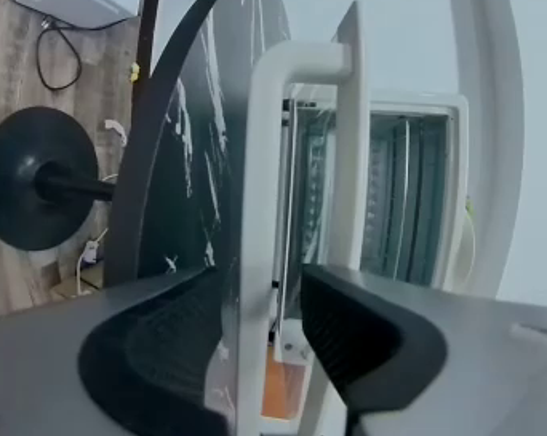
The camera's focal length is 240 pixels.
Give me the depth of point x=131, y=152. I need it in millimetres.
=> 75
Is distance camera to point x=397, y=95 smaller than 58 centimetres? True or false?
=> True
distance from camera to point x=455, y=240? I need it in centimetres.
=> 30.0
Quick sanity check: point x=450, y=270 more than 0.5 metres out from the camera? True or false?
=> False
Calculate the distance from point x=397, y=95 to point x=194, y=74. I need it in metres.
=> 0.282
